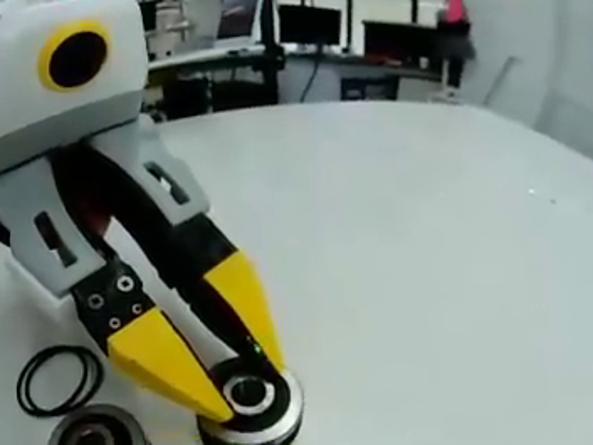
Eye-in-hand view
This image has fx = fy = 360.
Question: Estimate the true distance between the surface at [472, 335] and the surface at [429, 430].
A. 7.0 centimetres
B. 15.1 centimetres
Answer: A

Question: Checking: how far is the surface at [429, 430] from my camera right now?
A. 5.7 centimetres
B. 27.4 centimetres
C. 12.5 centimetres
Answer: C

Question: Can you tell me which is farther away, the surface at [476, 193] or the surface at [314, 318]?
A. the surface at [476, 193]
B. the surface at [314, 318]
Answer: A

Question: Okay, how far behind the surface at [271, 336] does the surface at [472, 335] sit?
A. 4.6 centimetres
B. 15.7 centimetres
C. 10.4 centimetres
D. 6.9 centimetres
Answer: A

Question: Tell me if the surface at [400, 57] is nearer to the camera than 120 centimetres.
A. Yes
B. No
Answer: B

Question: Checking: how far is the surface at [348, 385] from my camera right now?
A. 1.4 centimetres
B. 14.5 centimetres
C. 6.6 centimetres
D. 3.0 centimetres
Answer: B

